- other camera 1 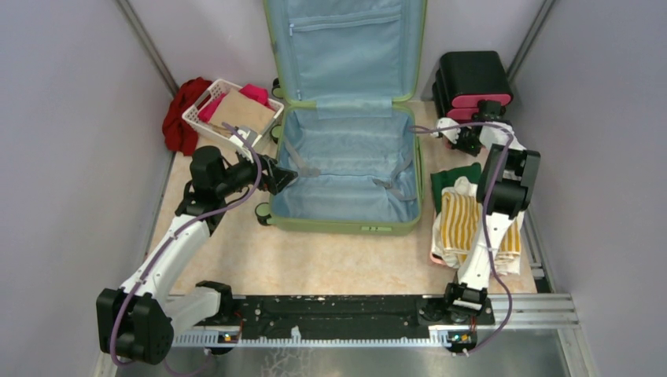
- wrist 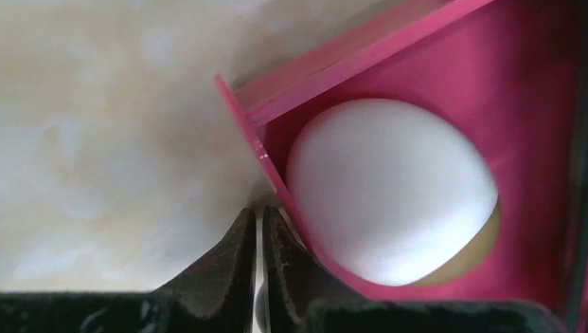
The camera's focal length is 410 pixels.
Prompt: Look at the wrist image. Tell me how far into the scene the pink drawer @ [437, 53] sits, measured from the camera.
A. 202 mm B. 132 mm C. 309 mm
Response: B

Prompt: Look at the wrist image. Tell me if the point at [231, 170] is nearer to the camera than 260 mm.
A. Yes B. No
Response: A

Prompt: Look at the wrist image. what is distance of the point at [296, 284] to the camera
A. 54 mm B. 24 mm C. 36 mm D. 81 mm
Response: D

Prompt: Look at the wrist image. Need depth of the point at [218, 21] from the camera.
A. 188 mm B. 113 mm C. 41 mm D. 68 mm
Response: B

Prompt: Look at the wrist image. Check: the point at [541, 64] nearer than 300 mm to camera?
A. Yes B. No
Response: A

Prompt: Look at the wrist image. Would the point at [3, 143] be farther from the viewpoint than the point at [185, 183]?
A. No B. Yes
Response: A

